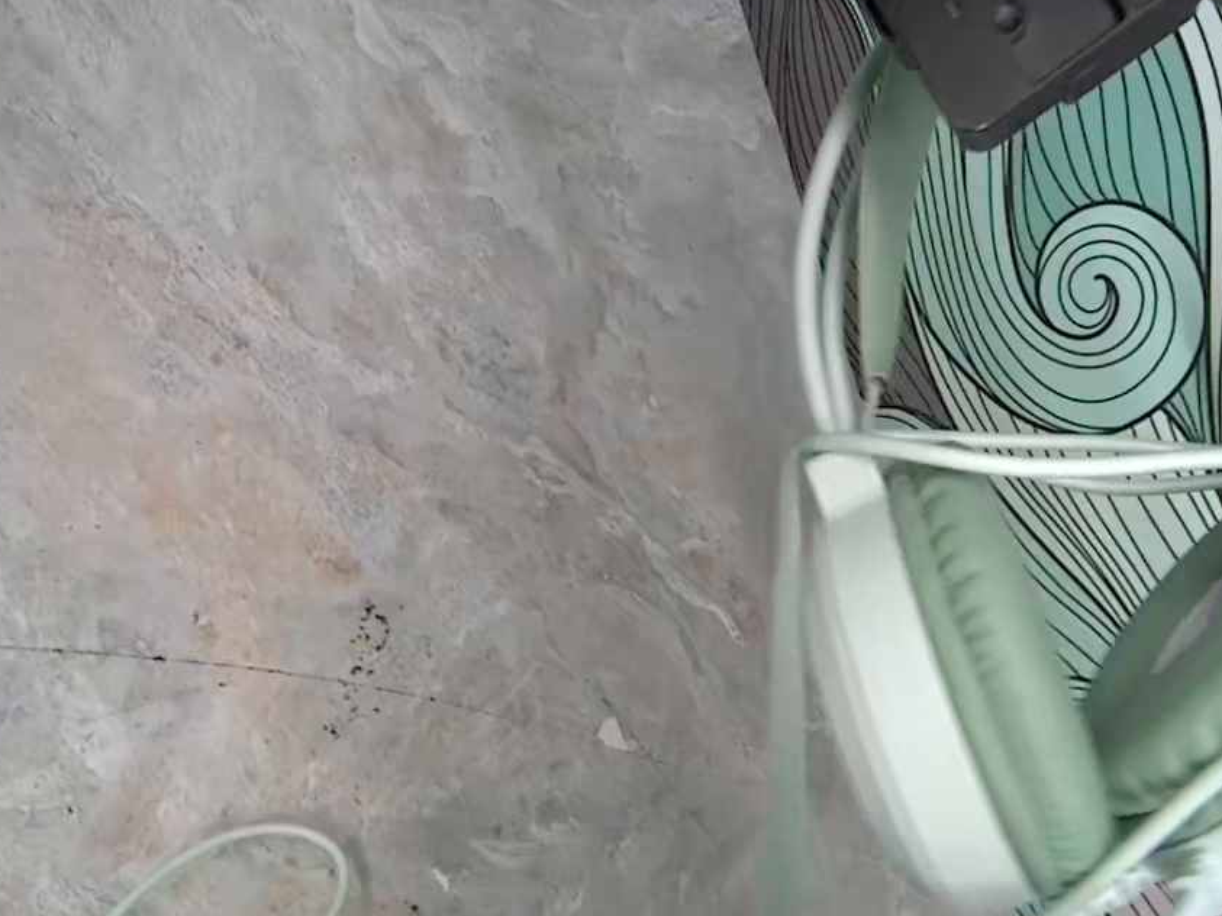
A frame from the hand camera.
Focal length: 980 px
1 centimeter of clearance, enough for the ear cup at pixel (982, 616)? Nope.
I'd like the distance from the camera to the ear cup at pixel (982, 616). The camera is 20.9 centimeters from the ear cup at pixel (982, 616).
